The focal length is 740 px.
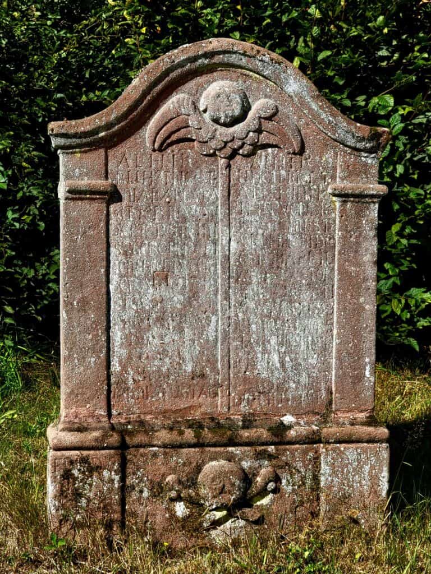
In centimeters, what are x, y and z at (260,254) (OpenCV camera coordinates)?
(20, -14, 325)

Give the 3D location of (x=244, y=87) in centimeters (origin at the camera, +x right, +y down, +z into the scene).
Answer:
(12, -86, 319)

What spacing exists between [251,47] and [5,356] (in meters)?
2.87

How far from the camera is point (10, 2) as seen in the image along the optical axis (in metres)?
5.35

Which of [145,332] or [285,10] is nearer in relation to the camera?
[145,332]

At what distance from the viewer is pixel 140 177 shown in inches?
125

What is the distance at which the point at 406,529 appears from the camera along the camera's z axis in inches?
130

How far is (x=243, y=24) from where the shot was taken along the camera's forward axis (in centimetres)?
474

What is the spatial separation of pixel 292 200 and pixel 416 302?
212 centimetres

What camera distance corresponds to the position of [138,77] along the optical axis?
10.2 ft

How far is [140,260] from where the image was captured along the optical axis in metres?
3.19

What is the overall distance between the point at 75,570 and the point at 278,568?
2.71 ft

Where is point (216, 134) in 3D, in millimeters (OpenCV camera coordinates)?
(6, -658, 3176)

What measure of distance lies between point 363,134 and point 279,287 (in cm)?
77

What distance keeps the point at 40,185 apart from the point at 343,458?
2.83 meters

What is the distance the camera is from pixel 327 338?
10.9 feet

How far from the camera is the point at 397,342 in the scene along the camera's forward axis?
16.5 ft

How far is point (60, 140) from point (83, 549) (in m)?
1.72

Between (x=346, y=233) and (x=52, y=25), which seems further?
(x=52, y=25)

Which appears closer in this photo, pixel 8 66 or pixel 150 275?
pixel 150 275

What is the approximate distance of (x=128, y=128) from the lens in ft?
10.3
